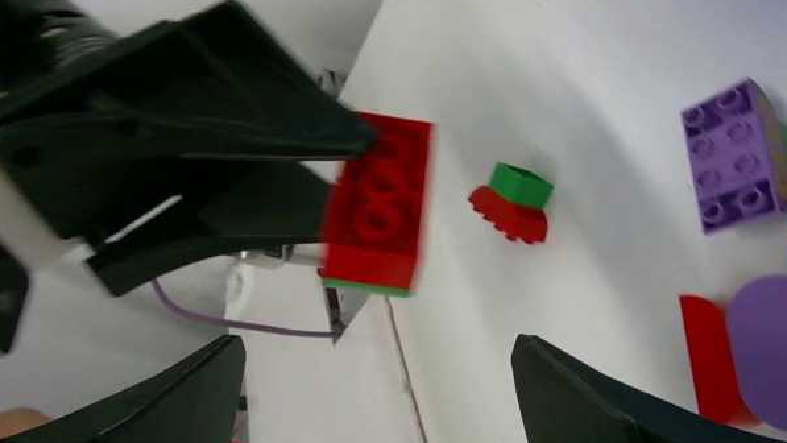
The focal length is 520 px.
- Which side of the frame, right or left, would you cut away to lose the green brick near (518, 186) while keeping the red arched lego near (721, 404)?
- Left
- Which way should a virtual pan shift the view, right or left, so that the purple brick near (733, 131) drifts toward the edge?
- Left
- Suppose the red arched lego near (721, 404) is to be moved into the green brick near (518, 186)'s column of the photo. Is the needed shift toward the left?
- Yes
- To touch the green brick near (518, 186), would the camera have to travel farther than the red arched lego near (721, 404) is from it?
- Yes
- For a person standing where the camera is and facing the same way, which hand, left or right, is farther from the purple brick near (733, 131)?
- Left
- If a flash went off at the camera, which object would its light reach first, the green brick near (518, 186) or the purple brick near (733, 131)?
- The purple brick
